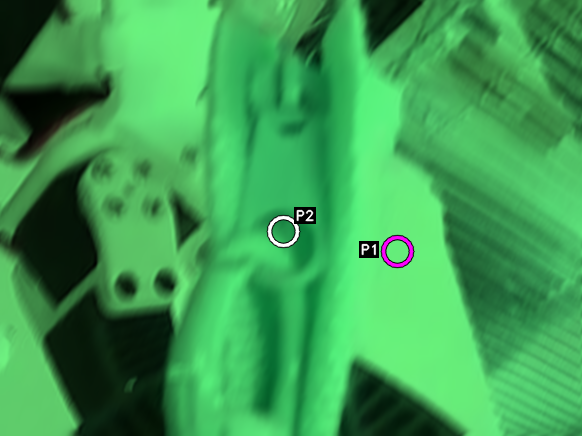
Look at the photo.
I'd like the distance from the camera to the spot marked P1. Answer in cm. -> 79.4 cm
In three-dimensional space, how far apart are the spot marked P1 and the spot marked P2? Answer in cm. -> 69.6 cm
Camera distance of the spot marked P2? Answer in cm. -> 10.6 cm
